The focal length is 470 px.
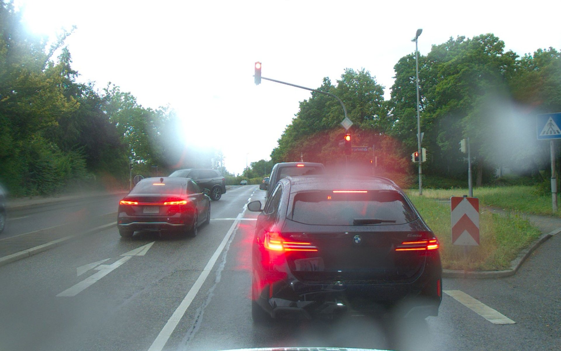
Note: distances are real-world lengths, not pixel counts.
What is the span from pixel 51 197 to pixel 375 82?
41362mm

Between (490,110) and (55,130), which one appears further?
(55,130)

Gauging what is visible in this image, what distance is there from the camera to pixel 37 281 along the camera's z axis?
6969 millimetres

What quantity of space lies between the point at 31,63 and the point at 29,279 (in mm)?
22319

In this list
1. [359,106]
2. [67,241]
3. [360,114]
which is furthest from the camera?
[359,106]

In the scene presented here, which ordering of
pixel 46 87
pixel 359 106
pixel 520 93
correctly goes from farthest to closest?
pixel 359 106
pixel 46 87
pixel 520 93

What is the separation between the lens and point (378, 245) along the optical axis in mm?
4166

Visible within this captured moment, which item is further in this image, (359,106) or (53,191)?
(359,106)

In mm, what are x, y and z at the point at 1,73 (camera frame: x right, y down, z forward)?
(-16410, -5435, 27291)

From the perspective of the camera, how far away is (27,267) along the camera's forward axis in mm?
7961

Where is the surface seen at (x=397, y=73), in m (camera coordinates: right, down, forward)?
(12.51, -10.46, 52.42)

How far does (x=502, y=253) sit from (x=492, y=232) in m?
1.05

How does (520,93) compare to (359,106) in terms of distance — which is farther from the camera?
(359,106)

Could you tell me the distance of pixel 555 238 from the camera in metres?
10.7

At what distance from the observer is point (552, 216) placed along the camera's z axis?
15.4m

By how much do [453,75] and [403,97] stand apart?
23.6ft

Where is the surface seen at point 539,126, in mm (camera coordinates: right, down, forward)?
(8636, -1492, 16005)

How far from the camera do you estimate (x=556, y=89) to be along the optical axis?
689 inches

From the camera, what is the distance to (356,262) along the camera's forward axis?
162 inches

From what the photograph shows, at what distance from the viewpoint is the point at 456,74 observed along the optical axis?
142 feet

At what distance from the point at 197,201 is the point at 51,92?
833 inches

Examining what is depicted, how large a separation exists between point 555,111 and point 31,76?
83.8 feet

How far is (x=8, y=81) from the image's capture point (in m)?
25.2
